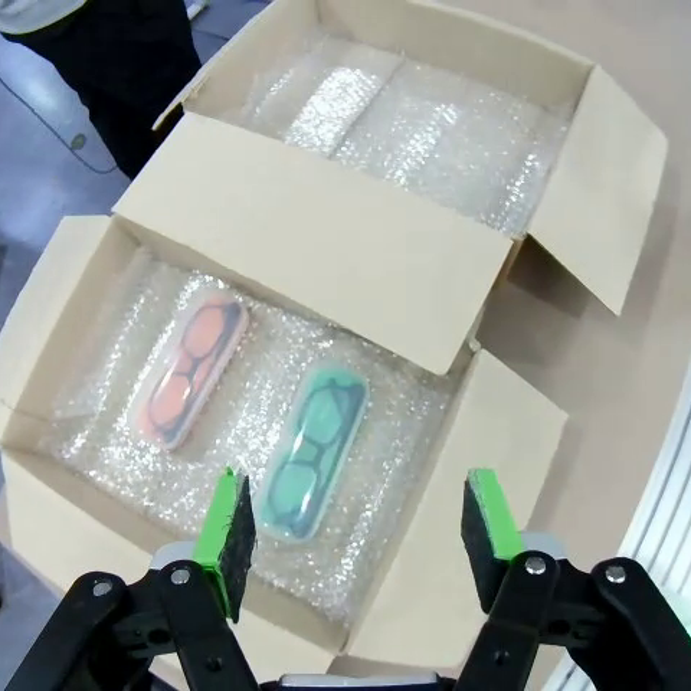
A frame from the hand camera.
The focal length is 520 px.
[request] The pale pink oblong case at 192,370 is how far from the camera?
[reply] 506 mm
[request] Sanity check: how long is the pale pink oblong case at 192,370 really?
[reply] 168 mm
